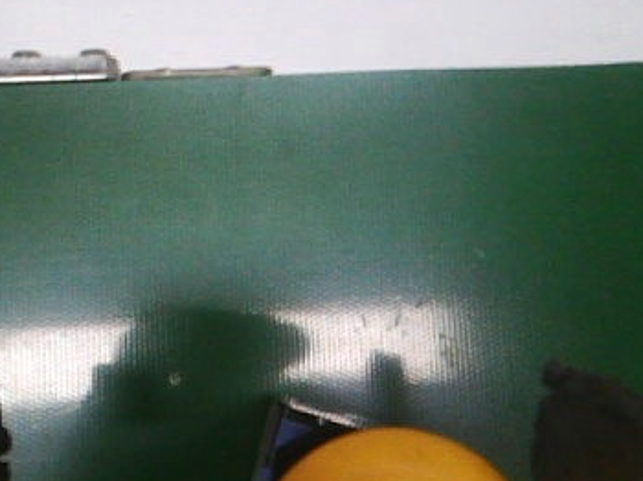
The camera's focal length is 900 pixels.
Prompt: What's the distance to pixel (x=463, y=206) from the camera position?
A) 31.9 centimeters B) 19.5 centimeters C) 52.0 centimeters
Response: B

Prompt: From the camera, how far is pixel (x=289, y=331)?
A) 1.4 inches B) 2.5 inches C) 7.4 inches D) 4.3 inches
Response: C

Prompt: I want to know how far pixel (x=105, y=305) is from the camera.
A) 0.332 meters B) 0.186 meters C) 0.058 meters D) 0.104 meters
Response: B

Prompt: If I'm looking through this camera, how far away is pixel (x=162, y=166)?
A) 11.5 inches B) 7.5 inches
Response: B

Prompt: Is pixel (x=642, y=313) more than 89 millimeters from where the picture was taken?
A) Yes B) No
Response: A

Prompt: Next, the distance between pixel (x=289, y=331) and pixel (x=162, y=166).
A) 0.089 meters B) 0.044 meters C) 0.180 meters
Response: B

